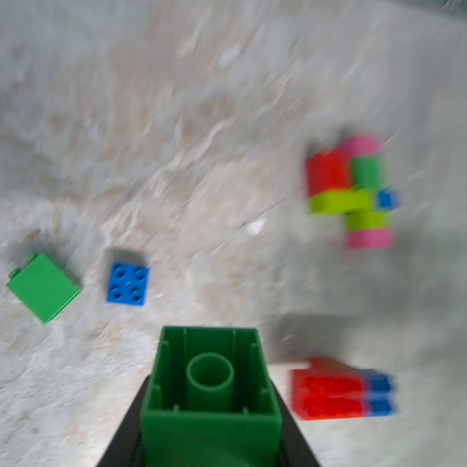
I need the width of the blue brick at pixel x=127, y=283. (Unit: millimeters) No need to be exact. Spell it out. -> Thirty-two millimetres.
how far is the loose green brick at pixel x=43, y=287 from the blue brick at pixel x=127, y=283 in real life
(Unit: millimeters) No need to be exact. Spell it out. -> Sixty-two millimetres.
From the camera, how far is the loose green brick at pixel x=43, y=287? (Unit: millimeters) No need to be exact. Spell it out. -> Two hundred six millimetres.
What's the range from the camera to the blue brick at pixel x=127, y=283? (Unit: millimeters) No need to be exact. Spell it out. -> Two hundred thirty-five millimetres.
